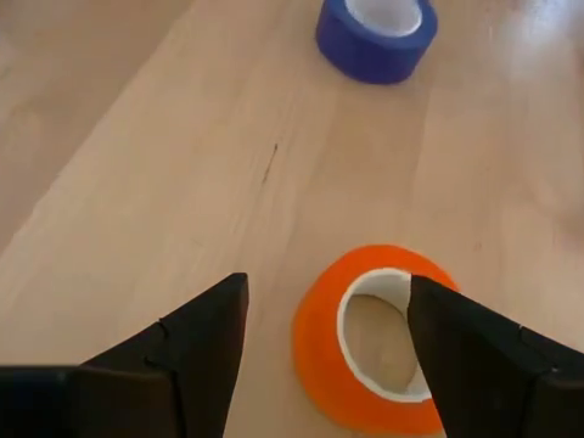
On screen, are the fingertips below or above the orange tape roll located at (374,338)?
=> Above
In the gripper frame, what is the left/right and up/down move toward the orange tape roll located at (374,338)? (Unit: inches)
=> Right 0.9 inches, then down 1.5 inches
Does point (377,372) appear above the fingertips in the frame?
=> No
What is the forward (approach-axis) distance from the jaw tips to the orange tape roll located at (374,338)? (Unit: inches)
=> 1.2 inches
